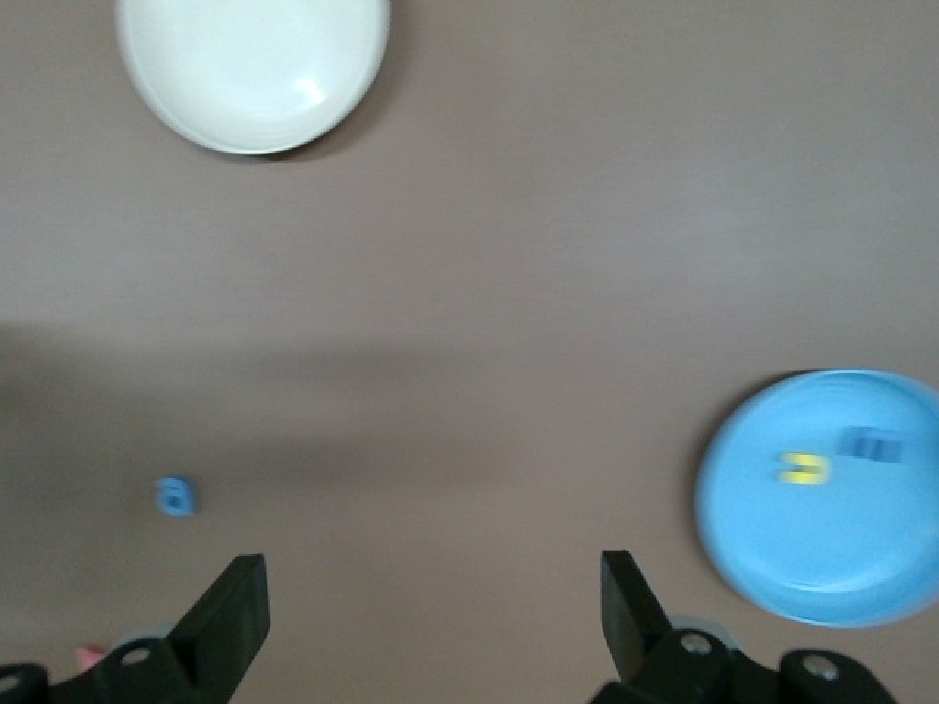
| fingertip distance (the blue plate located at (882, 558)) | 43.8 cm |
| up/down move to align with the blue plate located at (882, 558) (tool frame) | 12.9 cm down |
